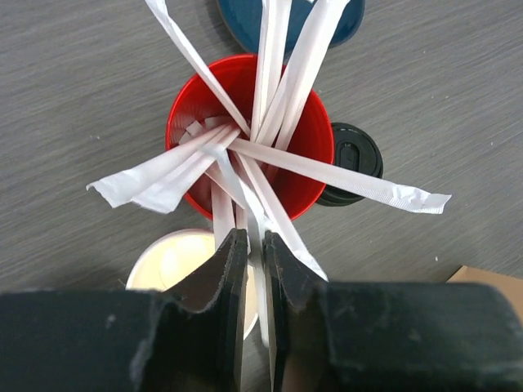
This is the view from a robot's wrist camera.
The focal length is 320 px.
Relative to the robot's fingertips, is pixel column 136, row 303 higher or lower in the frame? lower
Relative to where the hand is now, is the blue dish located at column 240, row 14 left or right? left
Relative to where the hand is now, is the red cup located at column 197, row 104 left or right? left
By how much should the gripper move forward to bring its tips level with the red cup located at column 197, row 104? 106 mm
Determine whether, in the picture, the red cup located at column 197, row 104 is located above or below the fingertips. above
